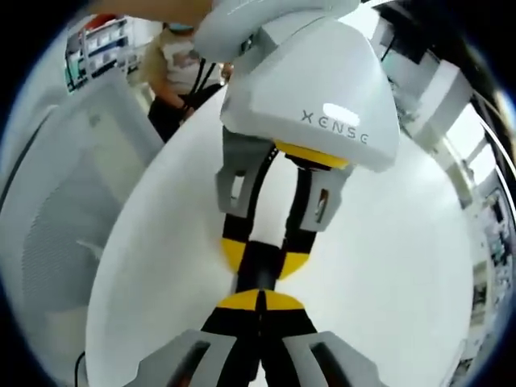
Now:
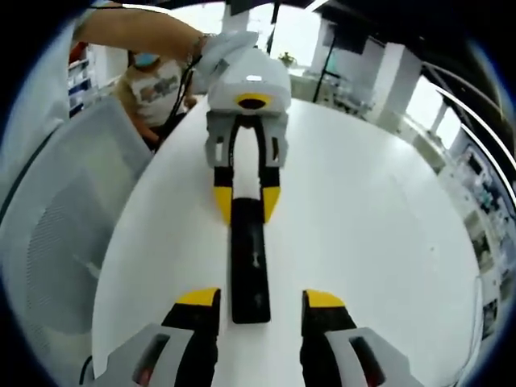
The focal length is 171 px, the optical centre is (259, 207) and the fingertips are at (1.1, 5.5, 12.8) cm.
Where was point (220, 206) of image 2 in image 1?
[227, 253]
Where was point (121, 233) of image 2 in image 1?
[119, 235]
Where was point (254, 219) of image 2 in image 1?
[267, 267]
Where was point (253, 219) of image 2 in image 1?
[266, 266]
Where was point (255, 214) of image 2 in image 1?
[270, 262]
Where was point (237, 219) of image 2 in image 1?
[247, 266]
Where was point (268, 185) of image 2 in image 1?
[296, 250]
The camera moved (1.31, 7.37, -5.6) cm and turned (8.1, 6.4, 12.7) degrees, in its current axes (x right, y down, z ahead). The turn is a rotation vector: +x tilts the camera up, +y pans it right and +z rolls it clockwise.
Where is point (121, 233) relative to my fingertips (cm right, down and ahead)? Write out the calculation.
Same point in image 1: (119, 235)
Lens distortion: too large to triangulate
Depth ~ 17.7 cm
Right of the camera ~ -18.9 cm
Down from the camera ~ 3.6 cm
Offset = (right, down, depth) - fingertips = (-18.9, 3.6, 17.7) - (1.1, 5.5, 12.8) = (-20.0, -1.9, 4.9) cm
Between the fingers? no
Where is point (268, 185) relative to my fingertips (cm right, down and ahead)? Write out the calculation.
Same point in image 1: (296, 250)
Lens distortion: small
With the camera's turn undone = (296, 250) rotated by (-8.1, -6.4, -12.7) degrees = (289, 268)
Shift in y = 268 - 185 = 83 px
Pixels from centre = 268 - 207 = 61 px
Depth = (focal length * move down - pixels from centre * move ahead) / shift = (171 * 7.37 - 61 * (-5.6)) / 83 = (1260.27 - (-341.6)) / 83 = 1601.87 / 83 = 19.3 cm
Right of the camera = (x - centre x) * depth / focal length = (268 - 259) * 19.3 / 171 = 1.0 cm
Down from the camera = (y - centre y) * depth / focal length = (185 - 207) * 19.3 / 171 = -2.5 cm
Offset = (right, down, depth) - fingertips = (1.0, -2.5, 19.3) - (1.1, 5.5, 12.8) = (-0.1, -8.0, 6.5) cm
Between the fingers? no
